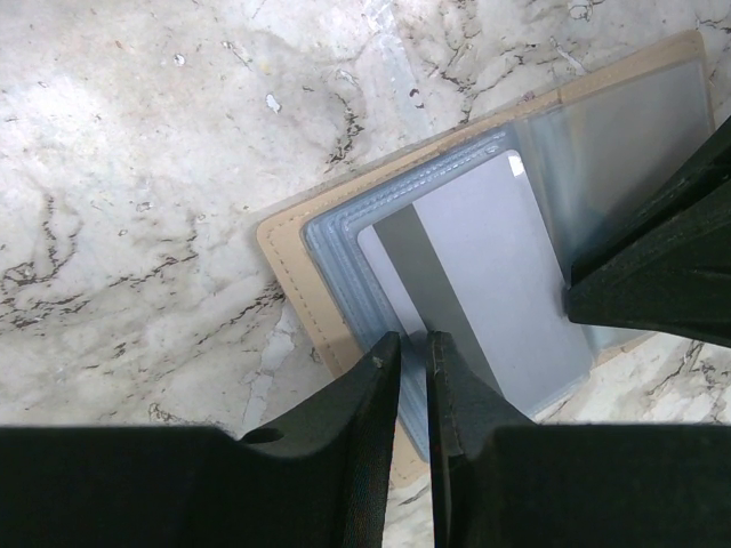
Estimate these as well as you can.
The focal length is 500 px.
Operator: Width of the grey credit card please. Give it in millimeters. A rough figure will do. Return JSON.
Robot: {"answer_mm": 54}
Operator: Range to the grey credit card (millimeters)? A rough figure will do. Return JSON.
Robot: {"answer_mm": 151}
